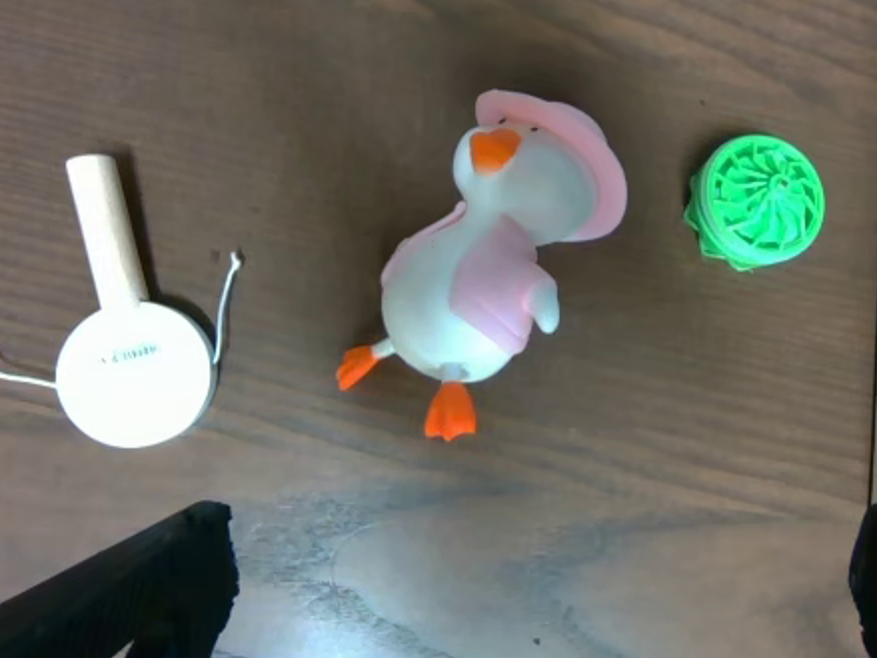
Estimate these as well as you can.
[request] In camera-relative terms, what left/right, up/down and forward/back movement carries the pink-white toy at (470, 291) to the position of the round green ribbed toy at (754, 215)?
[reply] right: 0.105 m, then up: 0.031 m, then forward: 0.046 m
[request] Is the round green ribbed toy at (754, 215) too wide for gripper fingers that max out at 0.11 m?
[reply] no
